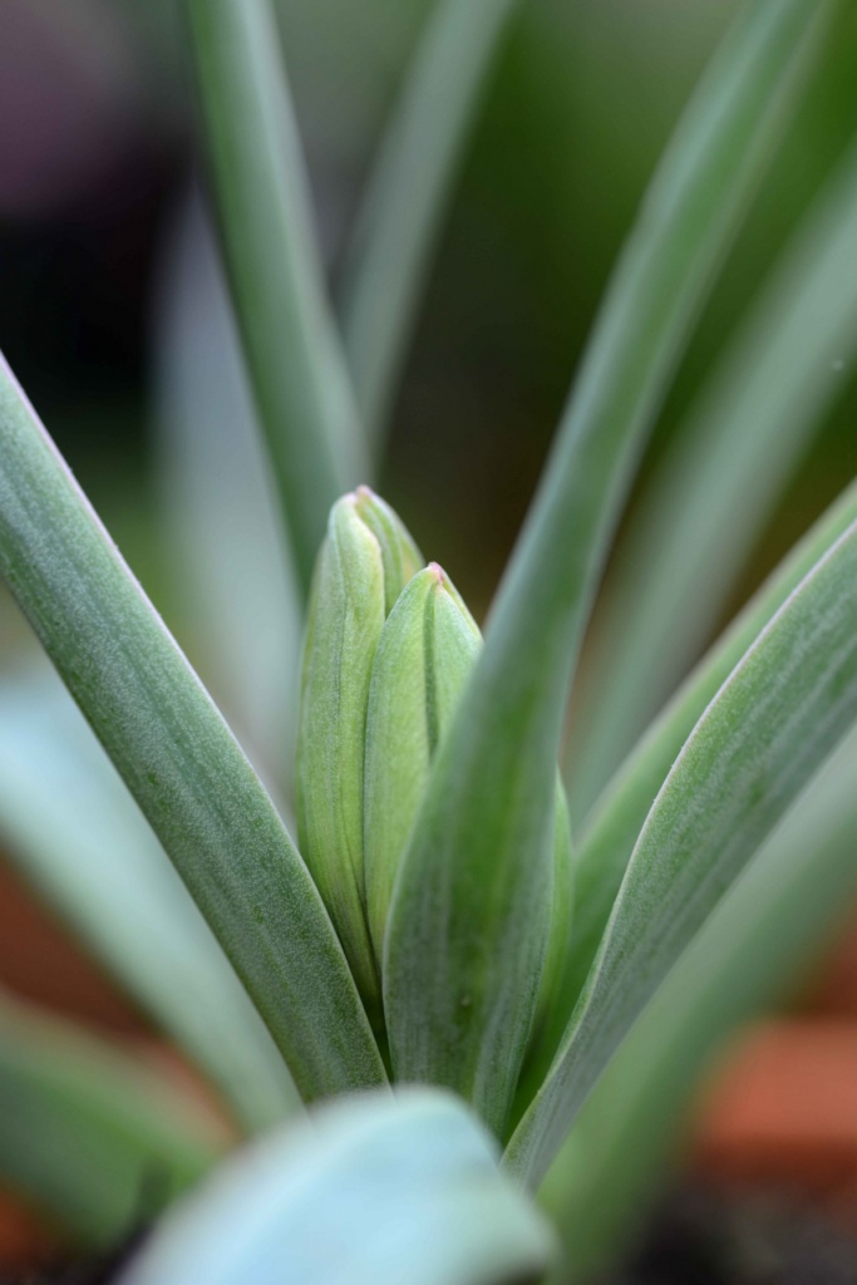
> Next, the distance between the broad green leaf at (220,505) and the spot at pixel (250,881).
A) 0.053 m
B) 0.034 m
A)
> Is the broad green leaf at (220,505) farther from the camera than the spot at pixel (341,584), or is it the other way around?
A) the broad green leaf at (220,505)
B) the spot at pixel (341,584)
A)
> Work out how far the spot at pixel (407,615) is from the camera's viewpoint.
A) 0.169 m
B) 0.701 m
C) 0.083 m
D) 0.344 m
C)
